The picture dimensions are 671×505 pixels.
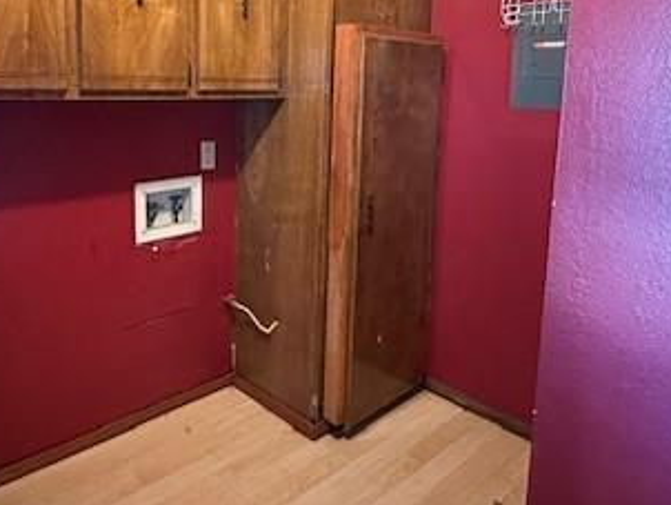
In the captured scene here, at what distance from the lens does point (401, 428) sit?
8.72 feet

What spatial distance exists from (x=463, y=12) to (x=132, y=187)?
1647 mm

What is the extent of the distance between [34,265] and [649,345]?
188 centimetres

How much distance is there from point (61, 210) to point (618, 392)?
1.81 metres

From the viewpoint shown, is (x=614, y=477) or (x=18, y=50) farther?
(x=18, y=50)

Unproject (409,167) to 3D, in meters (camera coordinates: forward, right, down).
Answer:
(2.42, 0.31, -0.39)

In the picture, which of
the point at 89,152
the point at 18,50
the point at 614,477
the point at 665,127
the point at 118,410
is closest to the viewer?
the point at 665,127

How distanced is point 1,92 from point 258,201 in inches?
47.3

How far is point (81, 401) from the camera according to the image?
2.25 m

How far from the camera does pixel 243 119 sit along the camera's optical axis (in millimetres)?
2426

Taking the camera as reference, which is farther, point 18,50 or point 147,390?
point 147,390

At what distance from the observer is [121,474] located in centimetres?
221

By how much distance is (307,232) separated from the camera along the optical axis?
229 centimetres

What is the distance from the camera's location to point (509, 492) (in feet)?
7.62

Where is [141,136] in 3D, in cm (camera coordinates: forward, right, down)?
(211, -79, -48)

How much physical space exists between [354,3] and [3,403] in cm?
199

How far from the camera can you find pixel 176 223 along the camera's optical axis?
2374 mm

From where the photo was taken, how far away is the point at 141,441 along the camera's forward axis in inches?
94.0

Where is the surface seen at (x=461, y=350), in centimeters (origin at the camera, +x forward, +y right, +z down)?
(280, 57, 42)

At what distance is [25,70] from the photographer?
4.79 feet

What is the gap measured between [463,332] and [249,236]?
3.62 feet

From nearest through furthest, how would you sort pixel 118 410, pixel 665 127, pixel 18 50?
pixel 665 127
pixel 18 50
pixel 118 410

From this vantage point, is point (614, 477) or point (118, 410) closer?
point (614, 477)
